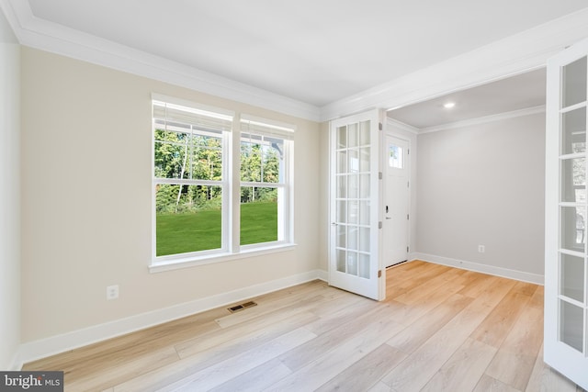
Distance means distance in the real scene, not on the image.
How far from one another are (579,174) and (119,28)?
3.55 m

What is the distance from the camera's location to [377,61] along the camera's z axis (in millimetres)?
2604

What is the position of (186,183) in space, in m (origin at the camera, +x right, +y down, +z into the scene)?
(-1.16, -0.14, 2.82)

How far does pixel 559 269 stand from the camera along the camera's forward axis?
1857 mm

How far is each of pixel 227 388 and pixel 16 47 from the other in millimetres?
2828

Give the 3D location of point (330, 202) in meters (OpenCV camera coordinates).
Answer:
(0.53, 0.09, 3.82)

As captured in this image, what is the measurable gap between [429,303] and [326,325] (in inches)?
56.1

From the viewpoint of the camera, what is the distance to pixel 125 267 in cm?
242

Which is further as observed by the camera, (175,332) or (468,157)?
(468,157)

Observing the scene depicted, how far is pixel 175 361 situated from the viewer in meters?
2.02

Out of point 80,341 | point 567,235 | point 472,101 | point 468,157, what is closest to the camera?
point 567,235

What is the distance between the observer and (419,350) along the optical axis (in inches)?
86.1

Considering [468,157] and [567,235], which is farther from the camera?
[468,157]

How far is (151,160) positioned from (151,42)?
1037mm

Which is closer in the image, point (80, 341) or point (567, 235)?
point (567, 235)

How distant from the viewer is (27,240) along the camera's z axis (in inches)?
78.4

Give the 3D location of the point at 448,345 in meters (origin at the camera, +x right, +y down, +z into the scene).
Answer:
(1.34, 1.30, 2.26)

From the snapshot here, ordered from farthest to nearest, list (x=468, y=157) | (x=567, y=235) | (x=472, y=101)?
(x=468, y=157)
(x=472, y=101)
(x=567, y=235)

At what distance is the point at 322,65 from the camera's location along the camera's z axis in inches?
106

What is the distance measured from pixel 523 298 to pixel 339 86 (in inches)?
138

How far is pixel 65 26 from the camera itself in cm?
206

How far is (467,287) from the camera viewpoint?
3.68 meters

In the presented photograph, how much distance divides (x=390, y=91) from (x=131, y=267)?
3.34 meters
